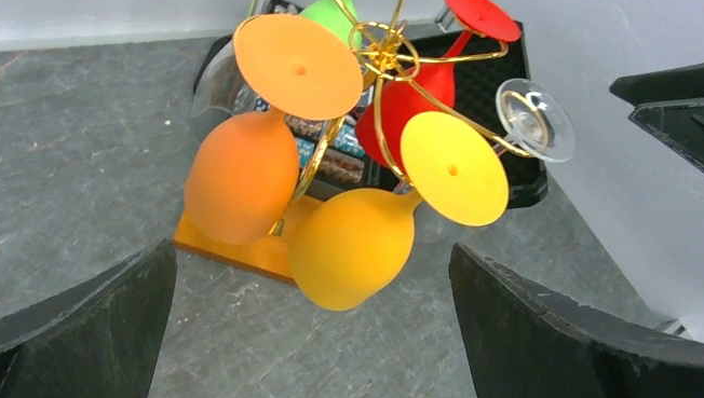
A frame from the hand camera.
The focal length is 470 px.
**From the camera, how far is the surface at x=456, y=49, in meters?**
0.418

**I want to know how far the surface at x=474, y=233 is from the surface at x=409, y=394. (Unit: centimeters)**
27.9

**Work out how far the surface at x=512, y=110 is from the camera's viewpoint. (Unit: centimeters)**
33.4

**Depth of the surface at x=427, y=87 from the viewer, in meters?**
0.439

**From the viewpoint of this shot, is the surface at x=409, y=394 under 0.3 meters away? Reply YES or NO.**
NO

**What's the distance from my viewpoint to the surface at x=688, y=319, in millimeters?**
807

